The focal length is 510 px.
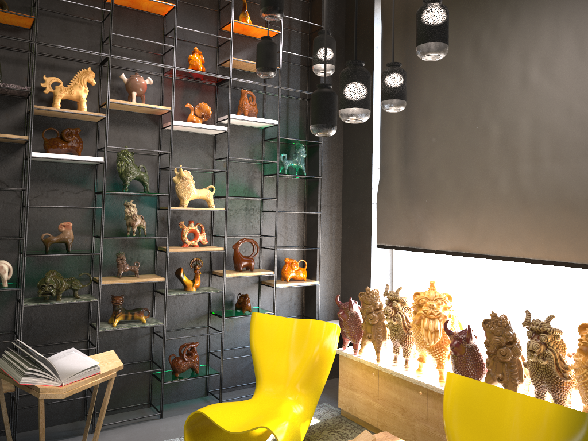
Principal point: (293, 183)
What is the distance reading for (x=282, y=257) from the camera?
488 centimetres

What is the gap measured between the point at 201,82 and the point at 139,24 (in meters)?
0.68

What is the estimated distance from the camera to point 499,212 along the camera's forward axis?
3604 mm

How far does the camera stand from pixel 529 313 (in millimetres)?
2728

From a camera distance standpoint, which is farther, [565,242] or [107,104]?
[107,104]

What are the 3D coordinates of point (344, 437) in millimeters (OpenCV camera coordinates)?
(358, 1812, 3622)

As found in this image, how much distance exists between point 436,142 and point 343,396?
7.05ft

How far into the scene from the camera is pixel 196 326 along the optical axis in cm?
437

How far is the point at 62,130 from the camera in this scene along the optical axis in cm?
383

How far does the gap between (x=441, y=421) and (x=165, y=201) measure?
2637 mm

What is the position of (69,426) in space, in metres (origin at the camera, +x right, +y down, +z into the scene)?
(-1.65, 1.78, 3.73)

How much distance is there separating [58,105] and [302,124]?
2271 mm

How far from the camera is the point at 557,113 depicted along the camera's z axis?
130 inches

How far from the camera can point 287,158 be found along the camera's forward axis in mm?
4951

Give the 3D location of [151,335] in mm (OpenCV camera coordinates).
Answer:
(-1167, 1242, 4152)

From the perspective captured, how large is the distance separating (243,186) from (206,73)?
1085 millimetres

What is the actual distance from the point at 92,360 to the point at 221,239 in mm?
1579

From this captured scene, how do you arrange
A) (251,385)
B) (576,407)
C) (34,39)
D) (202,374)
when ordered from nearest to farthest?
(576,407)
(34,39)
(202,374)
(251,385)

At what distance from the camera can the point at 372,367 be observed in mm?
3671

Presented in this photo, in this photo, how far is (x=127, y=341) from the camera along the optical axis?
4.05 m

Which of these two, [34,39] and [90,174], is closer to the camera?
[34,39]

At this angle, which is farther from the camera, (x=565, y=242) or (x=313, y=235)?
(x=313, y=235)

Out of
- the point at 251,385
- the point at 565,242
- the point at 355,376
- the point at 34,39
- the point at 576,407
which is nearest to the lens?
the point at 576,407
